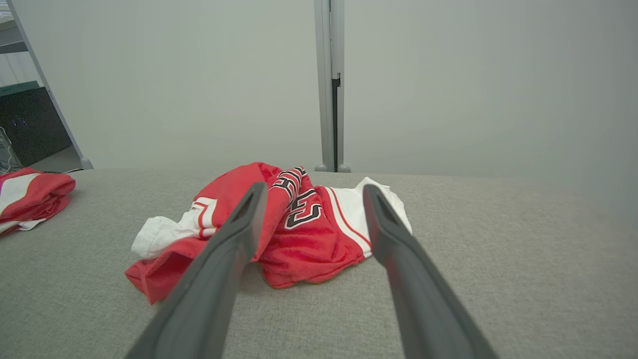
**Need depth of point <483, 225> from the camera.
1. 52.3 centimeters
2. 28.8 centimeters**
2

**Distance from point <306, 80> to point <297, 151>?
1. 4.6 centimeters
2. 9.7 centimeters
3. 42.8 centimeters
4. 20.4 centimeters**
4

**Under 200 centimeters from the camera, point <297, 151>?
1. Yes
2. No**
1

